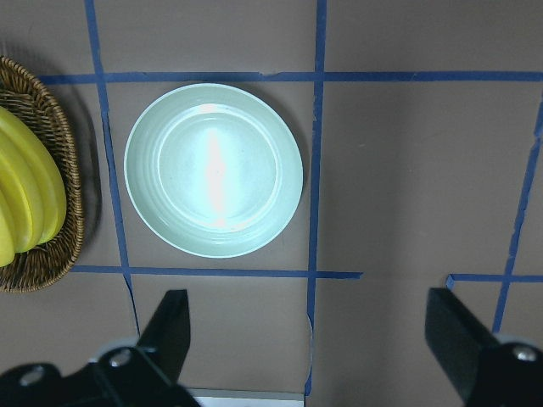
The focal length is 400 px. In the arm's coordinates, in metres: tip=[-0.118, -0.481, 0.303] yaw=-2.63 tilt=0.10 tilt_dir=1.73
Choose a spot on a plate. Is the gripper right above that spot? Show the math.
Plate: at (214, 177)
Where the gripper would land: (303, 156)
Error right in the picture ~ -0.102 m
Error up in the picture ~ -0.023 m
Picture right, in the arm's axes = (cos(yaw), sin(yaw)) = (cos(-2.63), sin(-2.63)) = (-0.872, -0.490)
Picture up, in the arm's axes = (-sin(yaw), cos(yaw)) = (0.490, -0.872)
Move = error right * picture right + error up * picture up = -0.102 * (-0.872, -0.490) + (-0.023) * (0.490, -0.872) = (0.078, 0.070) m
Goal = tip + move = (-0.118, -0.481) + (0.078, 0.070) = (-0.040, -0.411) m
Length of the move = sqrt(0.078**2 + 0.070**2) = 0.105 m
Lined up (within 0.02 m)? 0.105 >= 0.02, so no
